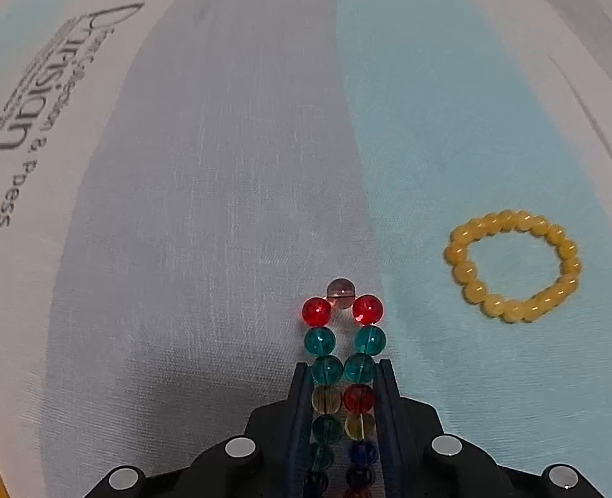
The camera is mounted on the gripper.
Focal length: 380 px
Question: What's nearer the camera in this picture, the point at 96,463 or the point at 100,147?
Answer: point at 96,463

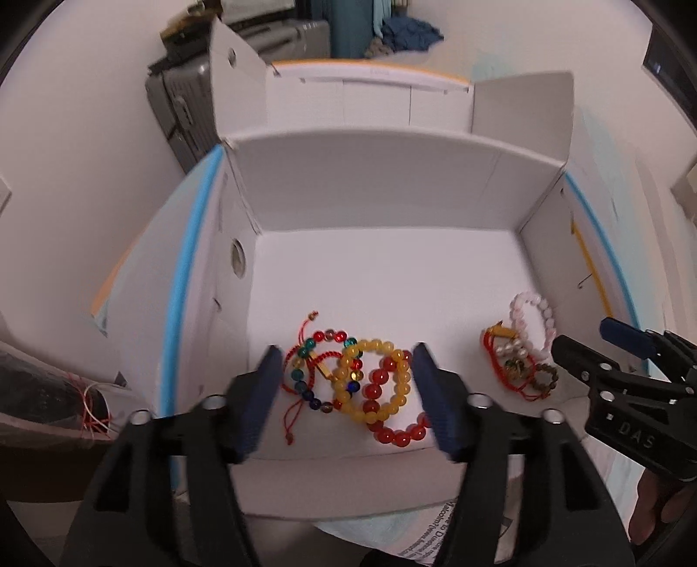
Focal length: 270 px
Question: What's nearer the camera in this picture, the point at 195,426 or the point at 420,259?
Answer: point at 195,426

